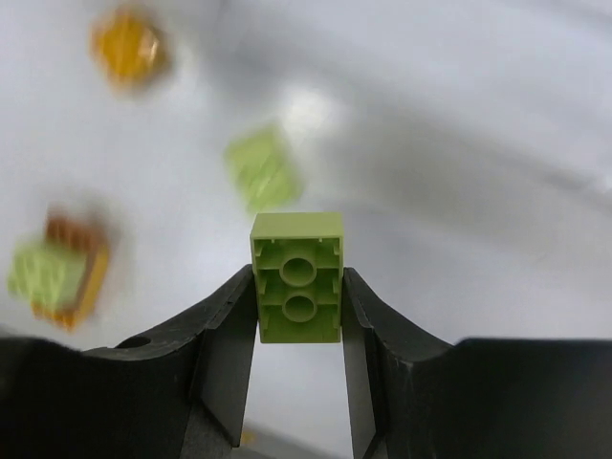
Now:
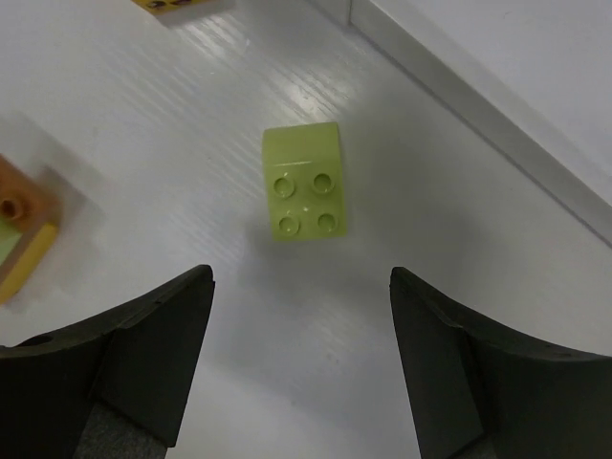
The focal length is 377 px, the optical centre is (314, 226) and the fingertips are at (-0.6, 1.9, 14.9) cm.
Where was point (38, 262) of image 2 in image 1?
[101, 285]
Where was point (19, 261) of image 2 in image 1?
[89, 283]
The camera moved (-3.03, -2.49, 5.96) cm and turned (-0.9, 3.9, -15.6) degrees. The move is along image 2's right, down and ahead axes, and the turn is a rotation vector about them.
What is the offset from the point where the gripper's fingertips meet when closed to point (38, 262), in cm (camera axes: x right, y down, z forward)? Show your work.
Same point in image 1: (101, 285)
Lens distortion: small
Without the rotation = (101, 285) rotated by (0.9, -3.9, 15.6) degrees = (59, 216)
Disparity in y = 216 - 262 = -46 px
Pixels from centre = 216 - 226 = -10 px
Depth = (focal length * move down - pixels from centre * move ahead) / disparity = (377 * (-2.49) - (-10) * 5.96) / (-46) = (-938.73 - (-59.6)) / (-46) = -879.13 / (-46) = 19.1 cm
Right of the camera ≈ -14.2 cm
Down from the camera ≈ 1.8 cm
Offset = (right, down, depth) - fingertips = (-14.2, 1.8, 19.1) - (-0.6, 1.9, 14.9) = (-13.6, -0.1, 4.2) cm
Would the fingertips close on that exact spot? no
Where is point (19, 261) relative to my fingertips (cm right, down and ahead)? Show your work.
Same point in image 1: (89, 283)
Lens distortion: small
Without the rotation = (89, 283) rotated by (0.9, -3.9, 15.6) degrees = (46, 211)
Disparity in y = 211 - 261 = -50 px
Pixels from centre = 211 - 226 = -15 px
Depth = (focal length * move down - pixels from centre * move ahead) / disparity = (377 * (-2.49) - (-15) * 5.96) / (-50) = (-938.73 - (-89.4)) / (-50) = -849.33 / (-50) = 17.0 cm
Right of the camera ≈ -13.5 cm
Down from the camera ≈ 1.6 cm
Offset = (right, down, depth) - fingertips = (-13.5, 1.6, 17.0) - (-0.6, 1.9, 14.9) = (-12.9, -0.3, 2.1) cm
Would the fingertips close on that exact spot? no
